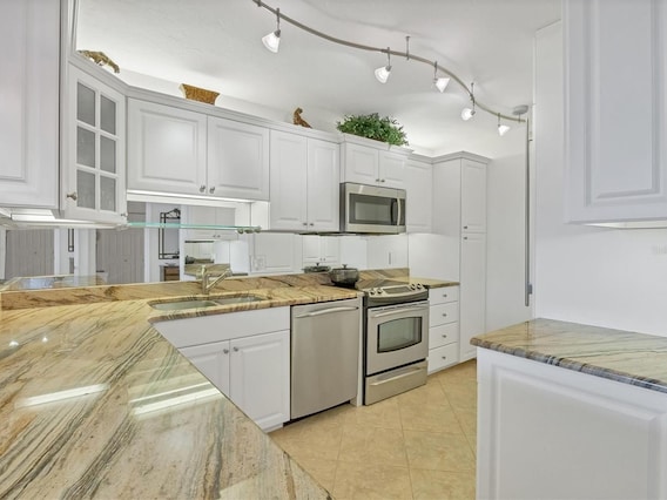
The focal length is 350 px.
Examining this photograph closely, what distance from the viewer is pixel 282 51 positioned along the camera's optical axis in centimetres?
222

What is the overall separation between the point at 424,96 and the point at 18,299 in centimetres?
319

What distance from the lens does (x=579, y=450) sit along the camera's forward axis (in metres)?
1.26

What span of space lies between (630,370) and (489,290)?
283 cm

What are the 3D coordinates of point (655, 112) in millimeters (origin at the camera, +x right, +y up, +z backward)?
(1086, 466, -1224)

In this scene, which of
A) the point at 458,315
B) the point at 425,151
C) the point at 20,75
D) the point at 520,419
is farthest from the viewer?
the point at 425,151

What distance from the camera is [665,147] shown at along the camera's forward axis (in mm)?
1205

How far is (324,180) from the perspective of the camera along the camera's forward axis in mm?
2972

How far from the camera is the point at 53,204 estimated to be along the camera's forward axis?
1198mm

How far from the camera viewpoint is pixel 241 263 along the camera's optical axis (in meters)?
2.80

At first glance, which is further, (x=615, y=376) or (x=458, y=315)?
(x=458, y=315)

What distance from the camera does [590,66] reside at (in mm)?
1360

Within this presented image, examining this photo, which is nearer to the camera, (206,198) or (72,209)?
(72,209)

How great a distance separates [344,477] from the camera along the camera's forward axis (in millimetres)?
1935

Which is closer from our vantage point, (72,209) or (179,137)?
(72,209)

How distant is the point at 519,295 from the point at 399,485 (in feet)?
8.37

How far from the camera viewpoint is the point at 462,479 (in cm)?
194

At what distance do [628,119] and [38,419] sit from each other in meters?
1.95

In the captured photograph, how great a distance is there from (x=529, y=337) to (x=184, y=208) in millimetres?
2265

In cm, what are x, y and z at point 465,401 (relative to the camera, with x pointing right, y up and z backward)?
(108, -125, -291)

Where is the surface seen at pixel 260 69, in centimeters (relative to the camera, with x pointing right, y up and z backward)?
(-52, 128, -244)

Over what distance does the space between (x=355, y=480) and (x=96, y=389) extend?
61.6 inches

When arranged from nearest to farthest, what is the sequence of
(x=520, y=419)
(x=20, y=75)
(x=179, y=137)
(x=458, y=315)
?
(x=20, y=75)
(x=520, y=419)
(x=179, y=137)
(x=458, y=315)
